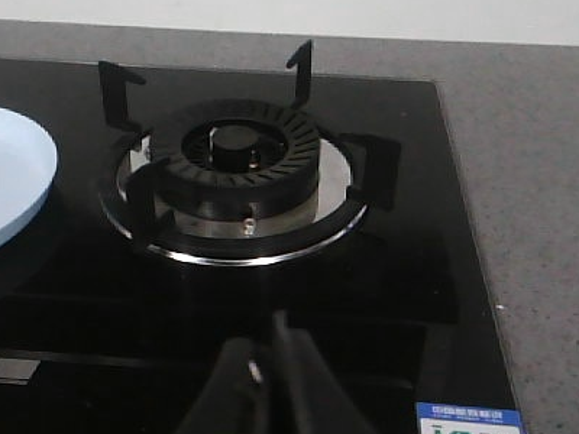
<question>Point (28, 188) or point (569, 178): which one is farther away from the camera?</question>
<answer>Point (569, 178)</answer>
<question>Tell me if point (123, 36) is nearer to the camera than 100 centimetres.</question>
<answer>Yes</answer>
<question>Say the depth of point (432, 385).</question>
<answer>34.0 centimetres</answer>
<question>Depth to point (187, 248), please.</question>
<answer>39.9 centimetres</answer>
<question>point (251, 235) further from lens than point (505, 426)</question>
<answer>Yes</answer>
